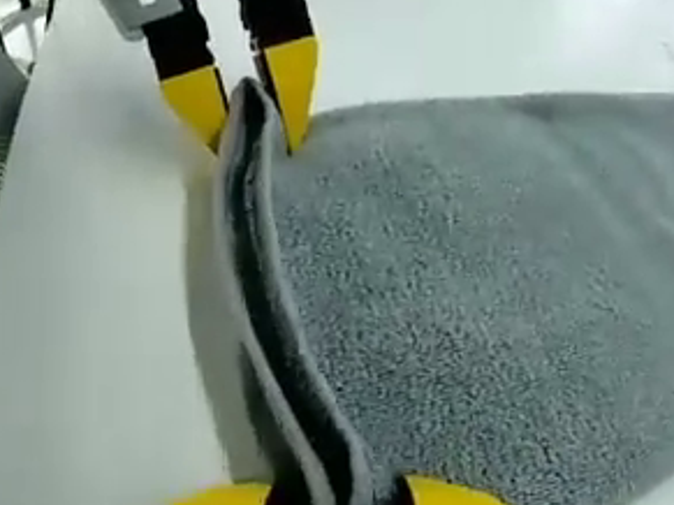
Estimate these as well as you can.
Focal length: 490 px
Query: Let me know the depth of the spot at pixel 374,455.
Result: 4.7 in
Query: Let me know the depth of the spot at pixel 320,151.
Result: 7.4 in
Query: Let me know the depth of the towel located at 554,293.
Result: 6.2 in
Query: Let me know the depth of the spot at pixel 276,360.
Result: 5.2 in
Query: Let me know the depth of the spot at pixel 392,427.
Result: 4.9 in
Query: Let me know the depth of the spot at pixel 191,112.
Result: 6.6 in
Query: How far is the towel located at 554,293 from the spot at pixel 56,17?
Result: 13.5 in
Query: Estimate the distance from the camera to the spot at pixel 672,286.
Result: 6.5 in
